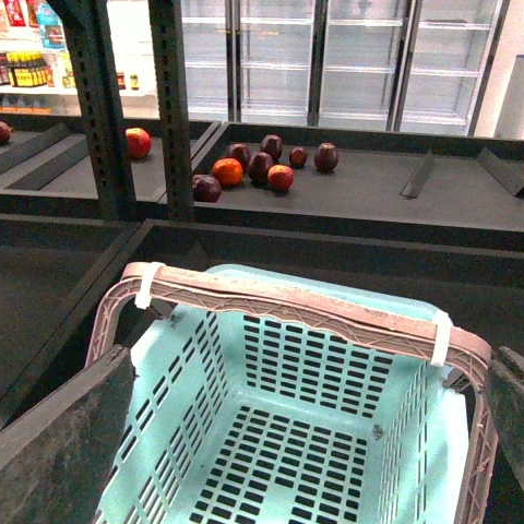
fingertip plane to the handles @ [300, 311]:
16 centimetres
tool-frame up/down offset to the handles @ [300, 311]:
down: 10 centimetres
